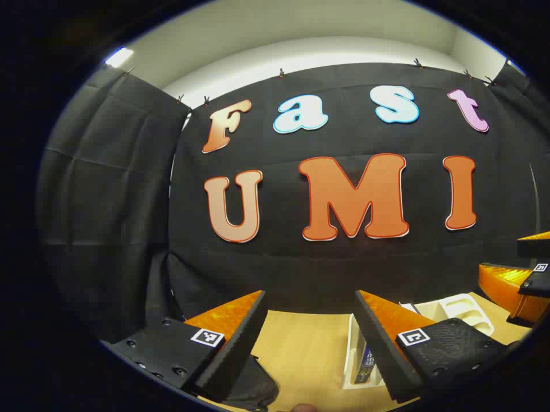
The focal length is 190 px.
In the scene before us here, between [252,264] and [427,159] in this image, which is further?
[252,264]

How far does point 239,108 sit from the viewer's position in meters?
0.811

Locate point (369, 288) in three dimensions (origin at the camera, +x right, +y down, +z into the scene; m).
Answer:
(0.343, 0.361, 0.559)

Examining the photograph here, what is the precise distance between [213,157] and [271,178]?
1.216ft

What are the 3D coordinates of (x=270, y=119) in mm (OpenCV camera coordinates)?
(-37, -437, 734)

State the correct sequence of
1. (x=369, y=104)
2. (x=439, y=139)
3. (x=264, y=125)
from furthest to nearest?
(x=264, y=125)
(x=369, y=104)
(x=439, y=139)

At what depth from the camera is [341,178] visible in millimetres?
596

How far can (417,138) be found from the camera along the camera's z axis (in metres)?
0.478

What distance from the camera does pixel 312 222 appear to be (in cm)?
63.8

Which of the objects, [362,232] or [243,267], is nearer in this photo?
[362,232]

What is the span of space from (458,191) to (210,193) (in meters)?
1.050

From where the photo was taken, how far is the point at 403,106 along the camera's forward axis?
489 millimetres

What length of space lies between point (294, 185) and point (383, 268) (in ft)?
1.590

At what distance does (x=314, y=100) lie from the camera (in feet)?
2.135

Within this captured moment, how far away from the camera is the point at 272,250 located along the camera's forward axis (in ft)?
2.312

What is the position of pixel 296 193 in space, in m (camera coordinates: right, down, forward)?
(0.078, -0.051, 0.665)

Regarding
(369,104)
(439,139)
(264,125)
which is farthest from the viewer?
(264,125)

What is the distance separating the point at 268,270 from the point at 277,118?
740 millimetres

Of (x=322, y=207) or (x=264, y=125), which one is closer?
(x=322, y=207)

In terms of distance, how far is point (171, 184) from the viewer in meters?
1.018

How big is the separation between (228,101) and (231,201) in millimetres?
643

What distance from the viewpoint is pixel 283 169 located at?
2.259ft

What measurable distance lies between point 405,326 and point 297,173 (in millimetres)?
641
